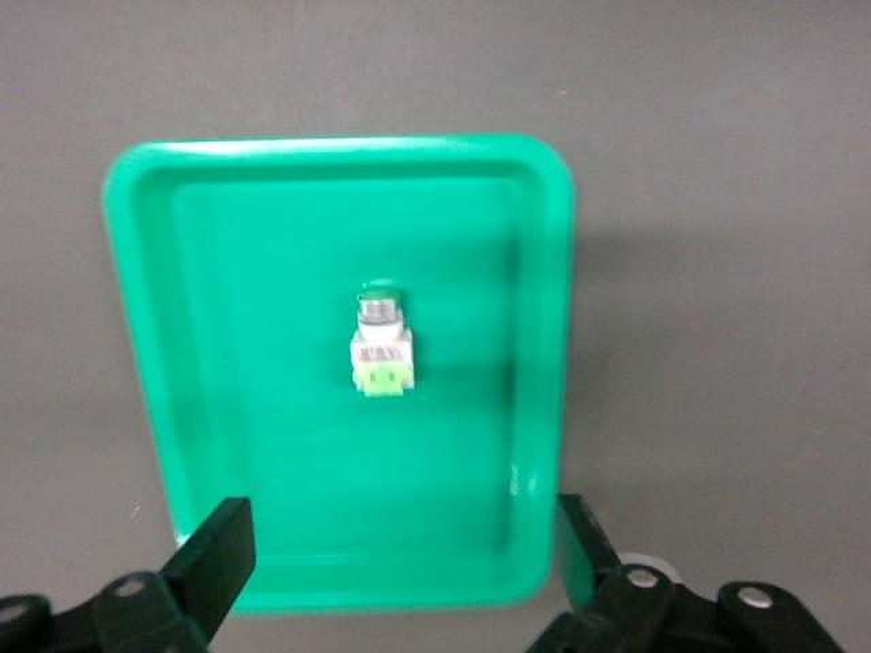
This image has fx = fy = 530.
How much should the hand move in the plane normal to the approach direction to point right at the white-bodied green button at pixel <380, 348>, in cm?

2.6 cm to the left, 3.8 cm up

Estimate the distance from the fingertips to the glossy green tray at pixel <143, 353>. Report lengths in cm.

~23.9 cm

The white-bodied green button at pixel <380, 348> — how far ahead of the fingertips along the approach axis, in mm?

~163 mm

